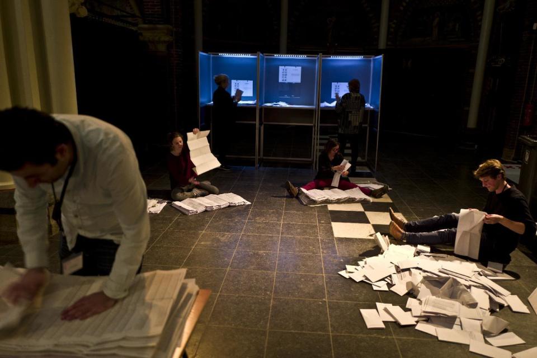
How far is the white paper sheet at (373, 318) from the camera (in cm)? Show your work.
Endpoints: (359, 309), (384, 328)
Physical span ≈ 20.8 cm
Apparent span = √((384 − 359)² + (328 − 309)²) = 31 px
Focal length ≈ 420 px
Distance = focal length × physical span / apparent span = 420 × 20.8 / 31 = 281.8 cm
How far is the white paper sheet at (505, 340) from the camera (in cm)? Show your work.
Endpoints: (485, 337), (525, 342)
Physical span ≈ 24.7 cm
Apparent span = √((525 − 485)² + (342 − 337)²) = 40 px
Distance = focal length × physical span / apparent span = 420 × 24.7 / 40 = 259.4 cm
